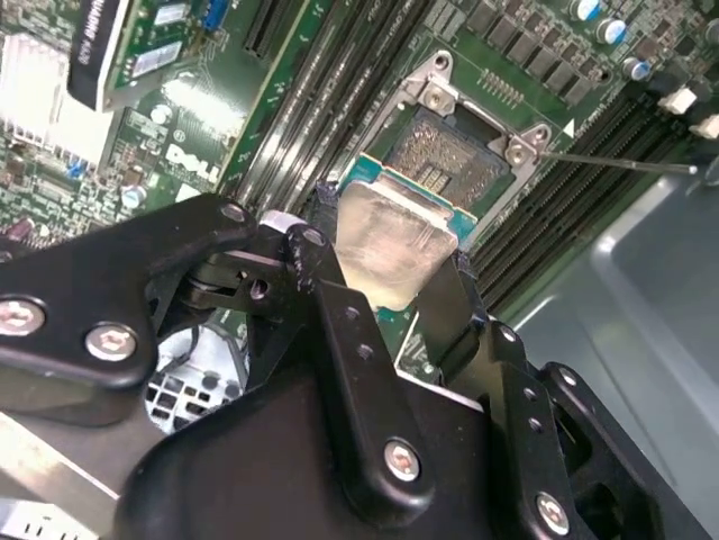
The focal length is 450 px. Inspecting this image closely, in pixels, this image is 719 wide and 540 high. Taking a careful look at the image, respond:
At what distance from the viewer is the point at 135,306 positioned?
6.8 cm

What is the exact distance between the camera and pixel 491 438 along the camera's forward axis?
8.4 cm

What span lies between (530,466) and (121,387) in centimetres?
6.4

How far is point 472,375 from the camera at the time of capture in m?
0.11

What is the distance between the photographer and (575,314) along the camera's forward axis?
22.0cm

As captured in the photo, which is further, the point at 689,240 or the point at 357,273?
the point at 689,240

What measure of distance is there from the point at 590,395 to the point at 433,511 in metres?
0.06

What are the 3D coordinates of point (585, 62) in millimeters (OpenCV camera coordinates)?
(94, -84, 181)

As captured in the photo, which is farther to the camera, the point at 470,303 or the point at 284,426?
the point at 470,303

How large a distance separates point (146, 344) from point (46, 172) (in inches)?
7.91

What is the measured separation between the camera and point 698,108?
0.18 metres

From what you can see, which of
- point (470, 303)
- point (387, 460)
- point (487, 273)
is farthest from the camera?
point (487, 273)

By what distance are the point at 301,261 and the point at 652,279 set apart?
17.0 cm

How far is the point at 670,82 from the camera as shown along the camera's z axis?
0.17m

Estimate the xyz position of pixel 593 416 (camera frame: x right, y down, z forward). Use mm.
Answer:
(54, 34, 101)

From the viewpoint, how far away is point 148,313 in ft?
0.23

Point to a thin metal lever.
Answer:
[629,164]

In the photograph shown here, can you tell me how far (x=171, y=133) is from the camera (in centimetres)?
20.2
